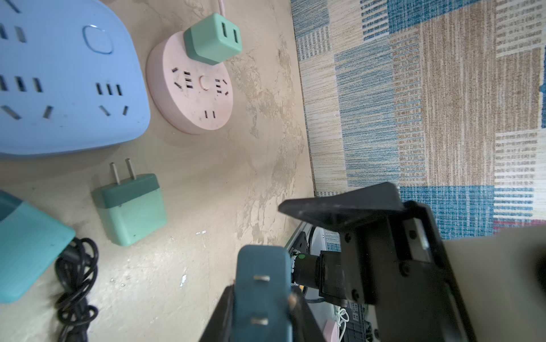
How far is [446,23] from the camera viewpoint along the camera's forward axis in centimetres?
45.2

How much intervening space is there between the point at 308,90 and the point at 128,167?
0.603 meters

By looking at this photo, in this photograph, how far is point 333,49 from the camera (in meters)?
0.584

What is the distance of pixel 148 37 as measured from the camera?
196mm

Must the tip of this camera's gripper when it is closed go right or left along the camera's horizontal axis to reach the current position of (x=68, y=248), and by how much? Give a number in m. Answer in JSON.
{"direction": "left", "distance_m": 0.124}

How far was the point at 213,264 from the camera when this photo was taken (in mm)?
252

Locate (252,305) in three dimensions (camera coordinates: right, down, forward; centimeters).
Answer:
(-0.4, 5.6, 8.2)

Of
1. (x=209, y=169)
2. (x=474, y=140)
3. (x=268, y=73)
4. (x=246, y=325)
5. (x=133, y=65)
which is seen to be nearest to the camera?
(x=246, y=325)

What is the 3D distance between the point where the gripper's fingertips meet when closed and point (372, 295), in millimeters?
100

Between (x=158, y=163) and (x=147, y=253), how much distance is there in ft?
0.269

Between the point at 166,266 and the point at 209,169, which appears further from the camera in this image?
the point at 209,169

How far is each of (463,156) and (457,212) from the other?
14.7cm

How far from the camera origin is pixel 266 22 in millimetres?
429

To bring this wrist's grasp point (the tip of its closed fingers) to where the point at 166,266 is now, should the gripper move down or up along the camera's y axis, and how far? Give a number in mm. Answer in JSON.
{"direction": "down", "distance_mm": 46}

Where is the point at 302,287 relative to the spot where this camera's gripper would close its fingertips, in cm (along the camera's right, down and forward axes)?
(9.3, 21.3, 34.8)

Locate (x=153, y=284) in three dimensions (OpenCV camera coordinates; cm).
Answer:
(-10.5, 10.9, 18.6)

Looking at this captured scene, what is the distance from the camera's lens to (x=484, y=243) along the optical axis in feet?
0.327

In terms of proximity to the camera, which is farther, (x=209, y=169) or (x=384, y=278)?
(x=209, y=169)

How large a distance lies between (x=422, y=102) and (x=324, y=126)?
0.257 metres

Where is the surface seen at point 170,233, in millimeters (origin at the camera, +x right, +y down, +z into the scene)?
(-97, 68, 204)

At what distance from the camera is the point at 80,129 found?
12.4 centimetres

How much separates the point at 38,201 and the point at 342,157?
661mm

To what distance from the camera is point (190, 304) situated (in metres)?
0.219

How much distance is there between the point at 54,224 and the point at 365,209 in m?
0.194

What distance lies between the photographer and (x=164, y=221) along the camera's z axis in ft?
0.570

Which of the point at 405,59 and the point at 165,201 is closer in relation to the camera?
the point at 165,201

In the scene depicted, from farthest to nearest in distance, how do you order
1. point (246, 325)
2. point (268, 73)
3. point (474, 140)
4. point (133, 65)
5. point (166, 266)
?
point (474, 140)
point (268, 73)
point (166, 266)
point (133, 65)
point (246, 325)
